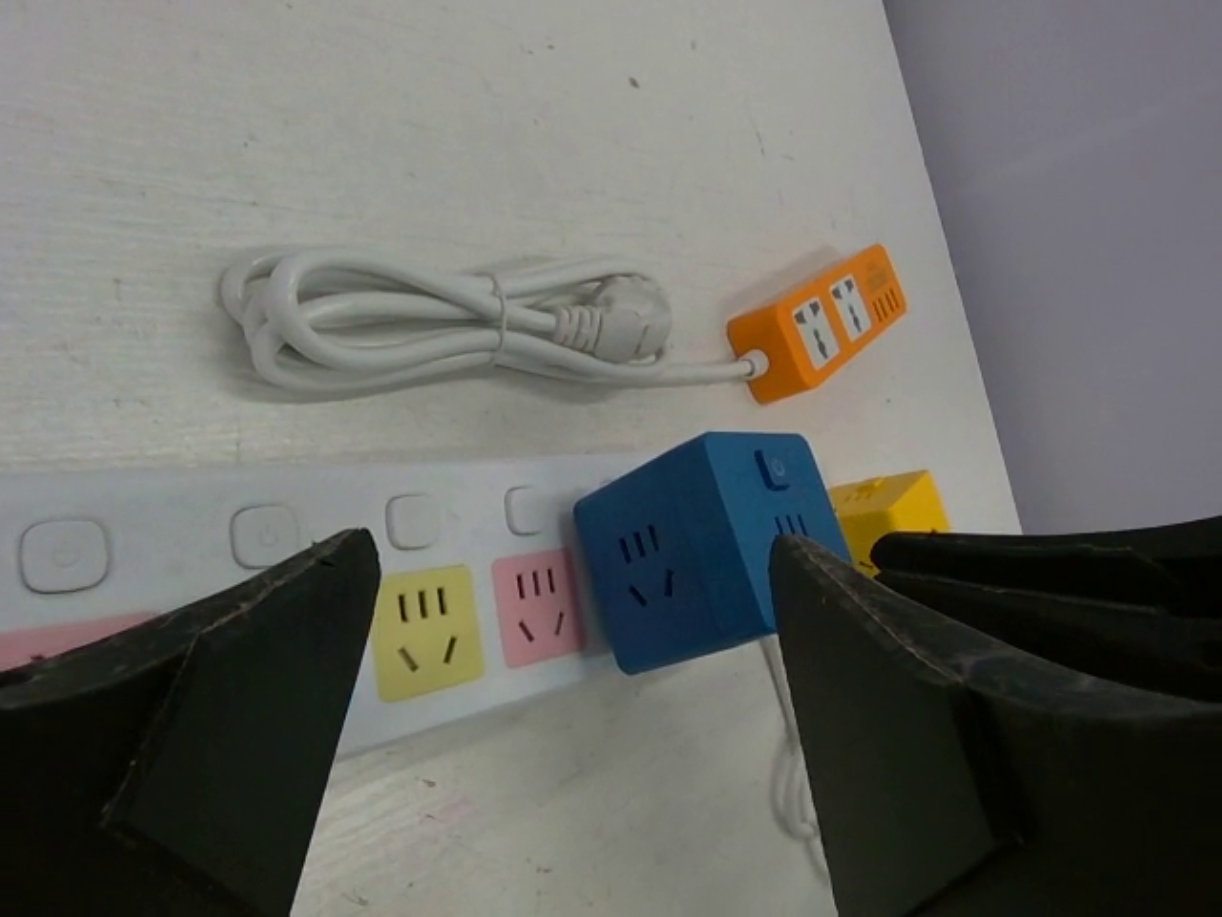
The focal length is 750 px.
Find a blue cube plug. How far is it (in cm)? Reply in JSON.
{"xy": [676, 535], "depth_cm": 21.8}
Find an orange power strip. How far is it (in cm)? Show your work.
Location: (808, 333)
Endpoints: (800, 286), (841, 363)
Size in the image = √((841 - 800)² + (363 - 286)²) = 87 px
Real size ≈ 4.8 cm
Distance = focal length · real size / size in the image = 750 · 4.8 / 87 = 41.4 cm
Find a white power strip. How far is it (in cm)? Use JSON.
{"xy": [107, 549], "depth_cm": 16.4}
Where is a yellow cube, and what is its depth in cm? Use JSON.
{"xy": [871, 507], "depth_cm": 36.8}
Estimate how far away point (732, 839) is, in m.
0.32
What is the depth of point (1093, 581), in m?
0.21
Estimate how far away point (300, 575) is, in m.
0.12
